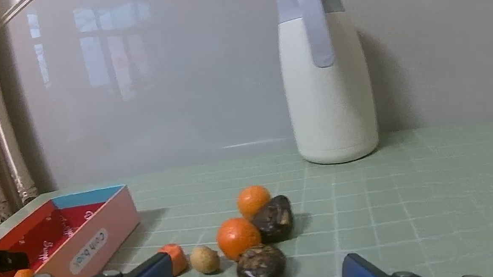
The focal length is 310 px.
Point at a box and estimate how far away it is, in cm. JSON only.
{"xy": [50, 242], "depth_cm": 40.9}
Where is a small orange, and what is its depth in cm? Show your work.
Pixel: (253, 198)
Endpoints: (239, 211), (263, 187)
Span in pixels = √((263 - 239)² + (211 - 187)²) = 34 px
True span ≈ 3.7 cm
Distance = focal length × true span / span in pixels = 310 × 3.7 / 34 = 33.7 cm
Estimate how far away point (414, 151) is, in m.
0.41
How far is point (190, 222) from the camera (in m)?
0.39
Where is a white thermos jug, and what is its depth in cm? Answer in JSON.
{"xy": [325, 77], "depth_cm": 38.9}
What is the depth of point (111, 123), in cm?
64.5
